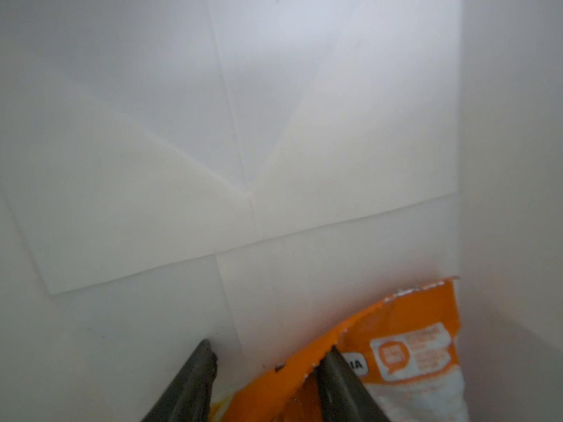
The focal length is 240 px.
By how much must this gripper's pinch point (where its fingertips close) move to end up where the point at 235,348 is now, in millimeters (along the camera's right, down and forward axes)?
(-12, -1, -1)

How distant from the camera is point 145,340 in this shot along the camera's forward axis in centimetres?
8.6

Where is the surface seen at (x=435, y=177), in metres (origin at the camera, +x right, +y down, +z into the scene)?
(0.054, -0.011, 0.087)

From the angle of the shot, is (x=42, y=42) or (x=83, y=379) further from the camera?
(x=83, y=379)

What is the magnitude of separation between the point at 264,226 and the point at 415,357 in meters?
0.071

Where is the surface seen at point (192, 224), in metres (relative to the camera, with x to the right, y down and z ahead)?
(-0.031, 0.004, 0.079)

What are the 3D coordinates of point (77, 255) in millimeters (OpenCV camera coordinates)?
(-69, 14, 75)

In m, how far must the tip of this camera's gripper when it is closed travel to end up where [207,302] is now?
0.030

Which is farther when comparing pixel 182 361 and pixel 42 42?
pixel 182 361

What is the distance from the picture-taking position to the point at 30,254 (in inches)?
2.86

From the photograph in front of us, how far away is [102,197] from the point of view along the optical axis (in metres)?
0.072

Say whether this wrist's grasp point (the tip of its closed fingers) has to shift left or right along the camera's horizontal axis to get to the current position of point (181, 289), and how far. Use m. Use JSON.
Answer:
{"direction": "left", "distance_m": 0.030}

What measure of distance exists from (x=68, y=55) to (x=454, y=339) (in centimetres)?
15.4

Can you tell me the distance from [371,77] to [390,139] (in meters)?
0.019

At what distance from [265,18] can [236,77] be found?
17 mm

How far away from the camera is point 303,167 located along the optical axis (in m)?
0.080

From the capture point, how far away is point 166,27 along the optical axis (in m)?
0.066

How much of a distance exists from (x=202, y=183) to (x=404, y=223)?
0.073 meters

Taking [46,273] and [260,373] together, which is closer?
[46,273]

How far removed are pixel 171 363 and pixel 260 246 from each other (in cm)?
5.7

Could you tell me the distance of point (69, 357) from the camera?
8.3 centimetres

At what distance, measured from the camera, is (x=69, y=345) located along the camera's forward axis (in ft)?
0.270

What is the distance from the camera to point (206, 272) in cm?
8.4

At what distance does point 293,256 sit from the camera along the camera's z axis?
0.285ft
